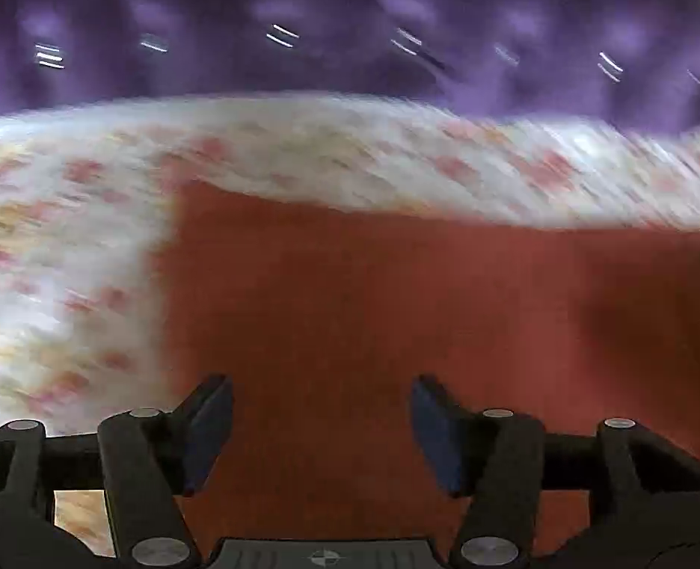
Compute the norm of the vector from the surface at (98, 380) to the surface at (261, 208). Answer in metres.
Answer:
0.13 metres
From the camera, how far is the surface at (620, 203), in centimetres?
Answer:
34 centimetres
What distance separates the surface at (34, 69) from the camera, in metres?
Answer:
0.37 metres
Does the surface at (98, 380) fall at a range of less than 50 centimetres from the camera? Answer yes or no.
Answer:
yes
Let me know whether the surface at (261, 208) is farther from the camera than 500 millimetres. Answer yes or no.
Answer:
no
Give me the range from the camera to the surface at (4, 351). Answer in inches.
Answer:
9 inches
